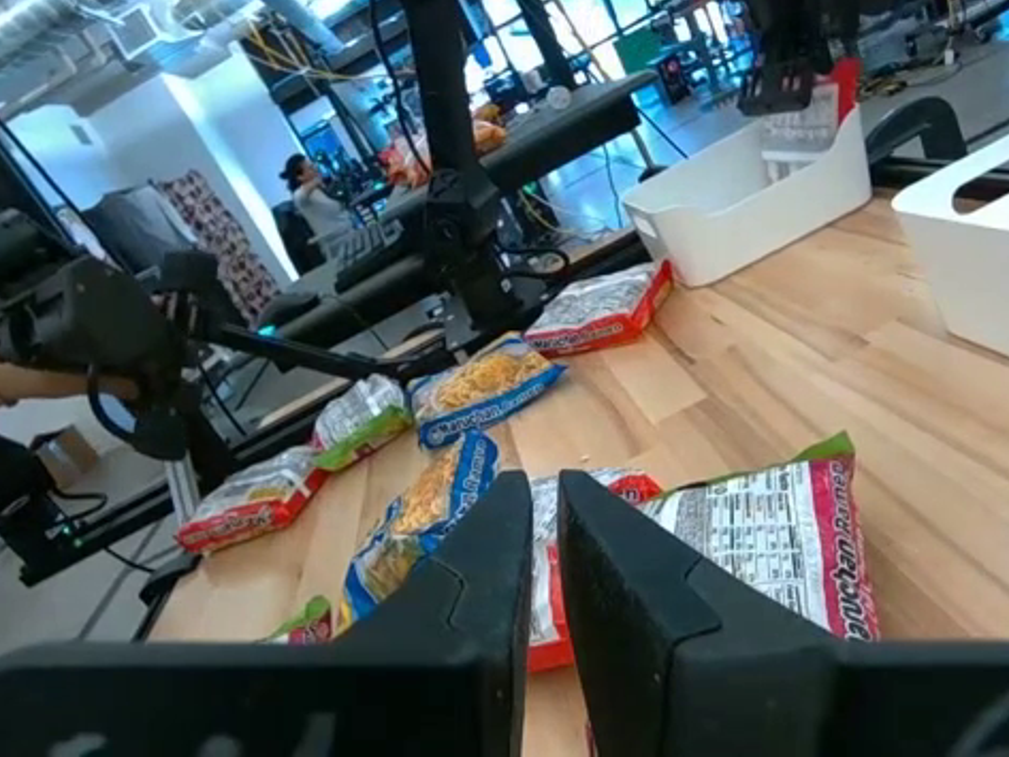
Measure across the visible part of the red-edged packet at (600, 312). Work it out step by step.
Real size ≈ 13.0 cm
Edge pixels: (528, 331), (666, 295)
Size in pixels = √((666 − 528)² + (331 − 295)²) = 143 px
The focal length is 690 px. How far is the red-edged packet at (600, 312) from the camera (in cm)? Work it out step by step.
Distance = focal length × real size / size in pixels = 690 × 13.0 / 143 = 62.7 cm
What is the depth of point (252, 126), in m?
4.783
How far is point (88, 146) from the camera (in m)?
4.470
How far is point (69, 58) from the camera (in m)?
3.981
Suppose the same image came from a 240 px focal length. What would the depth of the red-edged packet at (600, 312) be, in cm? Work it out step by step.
Distance = focal length × real size / size in pixels = 240 × 13.0 / 143 = 21.8 cm
